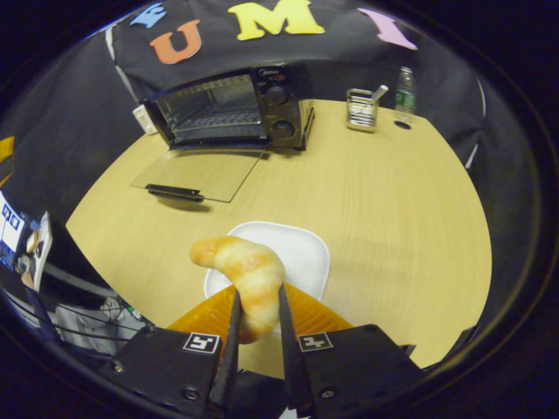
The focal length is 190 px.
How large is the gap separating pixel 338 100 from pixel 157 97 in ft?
2.150

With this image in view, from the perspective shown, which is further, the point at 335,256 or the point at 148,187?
the point at 148,187

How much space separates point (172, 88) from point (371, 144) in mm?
446

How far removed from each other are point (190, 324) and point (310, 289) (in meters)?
0.153

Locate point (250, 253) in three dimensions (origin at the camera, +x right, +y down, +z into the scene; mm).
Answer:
(-22, 38, 137)

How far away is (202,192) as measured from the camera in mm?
322

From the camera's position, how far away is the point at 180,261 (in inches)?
9.51

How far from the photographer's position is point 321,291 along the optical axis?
194 mm

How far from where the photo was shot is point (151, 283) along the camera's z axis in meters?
0.218

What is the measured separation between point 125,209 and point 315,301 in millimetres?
447

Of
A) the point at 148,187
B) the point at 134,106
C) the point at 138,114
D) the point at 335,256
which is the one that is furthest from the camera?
the point at 134,106

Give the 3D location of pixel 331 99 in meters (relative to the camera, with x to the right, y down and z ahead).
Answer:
(0.229, -0.514, 0.621)

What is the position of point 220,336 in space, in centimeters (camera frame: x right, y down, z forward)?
(-2.6, 7.1, 6.8)

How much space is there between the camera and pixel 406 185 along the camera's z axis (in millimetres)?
277

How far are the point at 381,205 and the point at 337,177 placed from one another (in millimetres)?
93

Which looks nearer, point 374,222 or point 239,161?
point 374,222

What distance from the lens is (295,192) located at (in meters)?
0.298

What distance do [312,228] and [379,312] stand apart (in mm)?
160

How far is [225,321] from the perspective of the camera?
0.272ft

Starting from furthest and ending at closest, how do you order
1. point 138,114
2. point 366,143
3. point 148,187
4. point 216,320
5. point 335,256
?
point 138,114, point 366,143, point 148,187, point 335,256, point 216,320

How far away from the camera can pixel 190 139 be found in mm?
386

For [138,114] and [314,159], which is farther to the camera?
[138,114]

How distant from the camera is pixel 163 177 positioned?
0.365 meters
